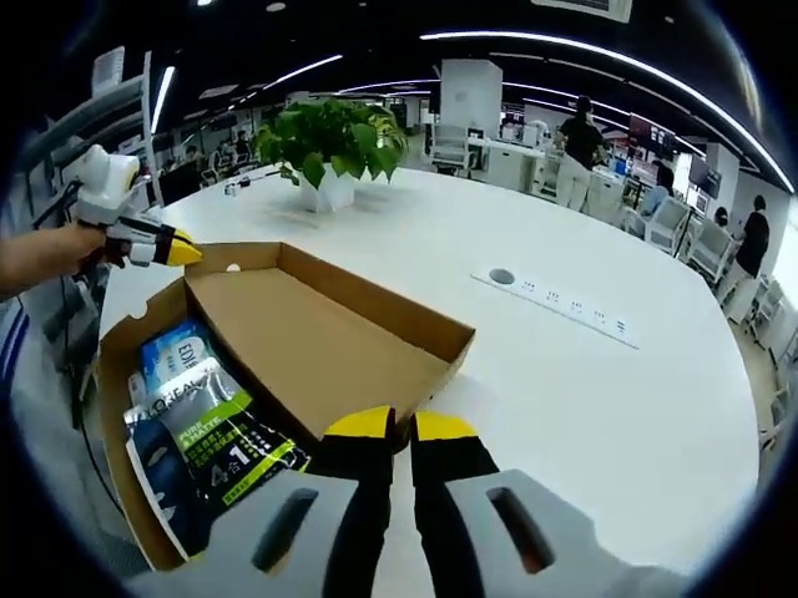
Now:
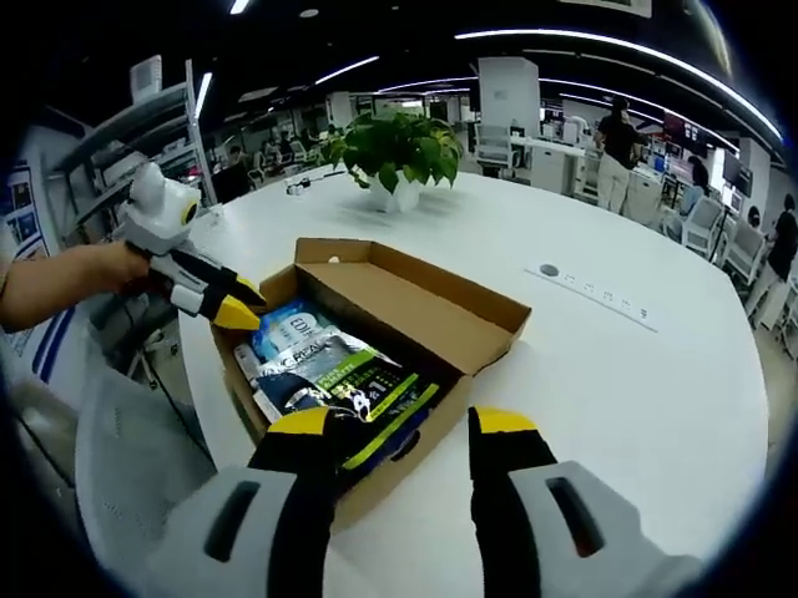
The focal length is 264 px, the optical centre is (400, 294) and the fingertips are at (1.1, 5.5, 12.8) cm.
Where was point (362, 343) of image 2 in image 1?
[237, 386]
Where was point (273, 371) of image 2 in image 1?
[142, 416]
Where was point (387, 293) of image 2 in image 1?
[291, 311]
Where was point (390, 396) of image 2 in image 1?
[255, 471]
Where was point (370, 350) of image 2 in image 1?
[242, 400]
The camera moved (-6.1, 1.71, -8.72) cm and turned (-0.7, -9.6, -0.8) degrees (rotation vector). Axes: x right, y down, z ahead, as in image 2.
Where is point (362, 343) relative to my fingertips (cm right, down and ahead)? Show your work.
Same point in image 1: (237, 386)
Lens distortion: too large to triangulate
Depth ≈ 28.3 cm
Right of the camera = (x − centre x) × depth / focal length = (362 − 400) × 28.3 / 264 = -4.1 cm
Down from the camera = (y − centre y) × depth / focal length = (343 − 294) × 28.3 / 264 = 5.3 cm
From the fingertips = (right, down, depth) − fingertips = (-4.1, 5.3, 28.3) − (1.1, 5.5, 12.8) = (-5.2, -0.2, 15.5) cm
If I closed now, would that point be between the fingertips? no
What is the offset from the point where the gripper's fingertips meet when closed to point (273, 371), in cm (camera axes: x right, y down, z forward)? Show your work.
Same point in image 1: (142, 416)
Lens distortion: too large to triangulate
Depth ≈ 24.3 cm
Right of the camera ≈ -13.1 cm
Down from the camera ≈ 8.1 cm
From the fingertips = (right, down, depth) − fingertips = (-13.1, 8.1, 24.3) − (1.1, 5.5, 12.8) = (-14.2, 2.6, 11.5) cm
If I closed now, would that point be between the fingertips? no
